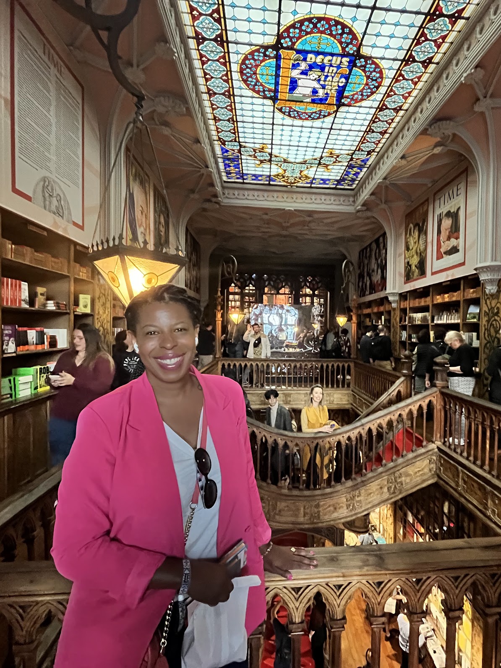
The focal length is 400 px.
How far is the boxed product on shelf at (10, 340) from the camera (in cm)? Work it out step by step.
Endpoints: (9, 324), (9, 353)
True size ~ 28.5 cm
Size in the image = 353 - 324 = 29 px
Depth = focal length * true size / size in the image = 400 * 28.5 / 29 = 393.1 cm
